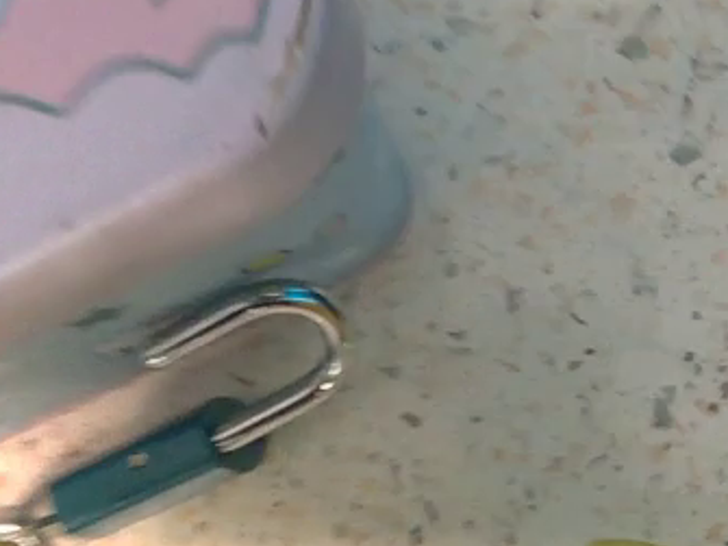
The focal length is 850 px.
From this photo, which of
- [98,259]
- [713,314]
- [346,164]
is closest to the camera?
[98,259]

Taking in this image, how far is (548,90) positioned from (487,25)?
0.014 m

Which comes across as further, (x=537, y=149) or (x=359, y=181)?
(x=537, y=149)

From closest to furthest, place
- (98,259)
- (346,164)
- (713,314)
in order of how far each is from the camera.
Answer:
1. (98,259)
2. (346,164)
3. (713,314)

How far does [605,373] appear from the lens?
0.124 metres

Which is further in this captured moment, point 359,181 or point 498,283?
point 498,283

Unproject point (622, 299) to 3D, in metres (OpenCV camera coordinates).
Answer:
(0.036, 0.004, 0.124)

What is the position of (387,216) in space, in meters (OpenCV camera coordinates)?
(0.003, -0.008, 0.117)

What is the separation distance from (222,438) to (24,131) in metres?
0.072

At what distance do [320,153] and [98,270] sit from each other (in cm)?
2.0

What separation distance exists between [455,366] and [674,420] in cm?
3.1

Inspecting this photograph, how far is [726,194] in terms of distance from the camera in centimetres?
12.4

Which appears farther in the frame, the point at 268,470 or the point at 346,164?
the point at 268,470

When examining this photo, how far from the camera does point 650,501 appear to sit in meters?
0.121

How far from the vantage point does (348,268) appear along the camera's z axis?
123 millimetres

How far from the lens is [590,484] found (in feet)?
0.400

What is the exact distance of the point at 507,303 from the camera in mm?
127

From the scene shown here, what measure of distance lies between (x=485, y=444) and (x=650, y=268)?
0.034 m

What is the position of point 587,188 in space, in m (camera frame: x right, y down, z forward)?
(0.032, -0.012, 0.127)

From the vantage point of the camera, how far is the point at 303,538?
12.7 centimetres

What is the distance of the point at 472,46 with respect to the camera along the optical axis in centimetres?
13.2

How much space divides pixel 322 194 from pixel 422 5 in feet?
0.197

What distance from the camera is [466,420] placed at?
0.413 feet
